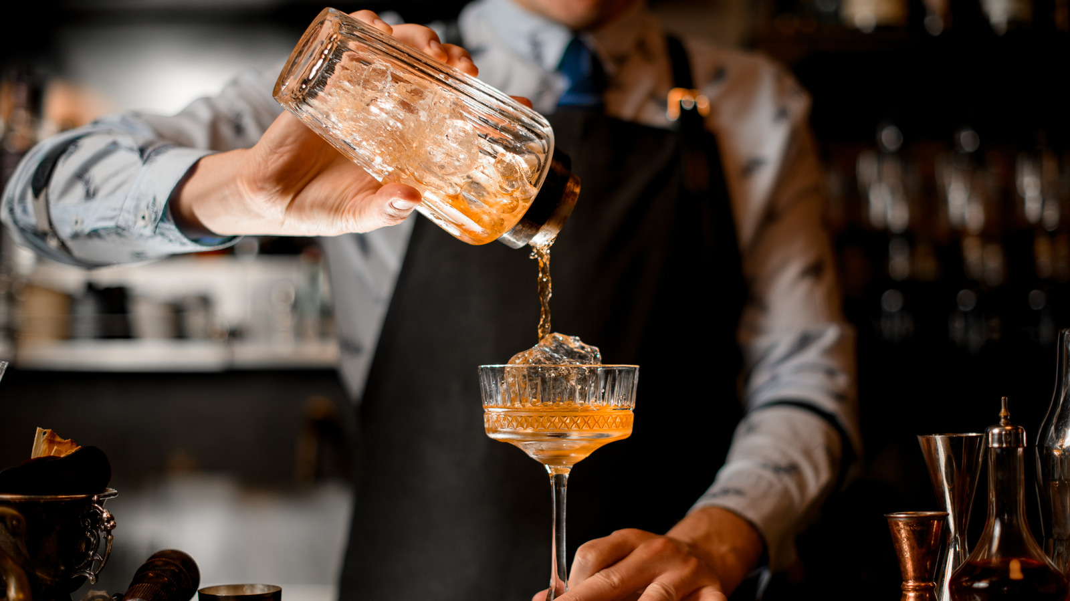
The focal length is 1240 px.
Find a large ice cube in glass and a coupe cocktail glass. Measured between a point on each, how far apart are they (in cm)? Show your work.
Large ice cube in glass: at (559, 352), depth ≈ 84.2 cm
Coupe cocktail glass: at (559, 424), depth ≈ 79.5 cm
Offset across the image ≈ 4.5 cm
Depth offset = 84.2 − 79.5 = 4.7 cm
Straight-line distance = √(offset across the image² + depth offset²) = √(4.5² + 4.7²) = 6.5 cm
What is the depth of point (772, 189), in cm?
125.4
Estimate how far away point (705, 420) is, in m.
1.237
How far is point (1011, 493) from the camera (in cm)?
71.9
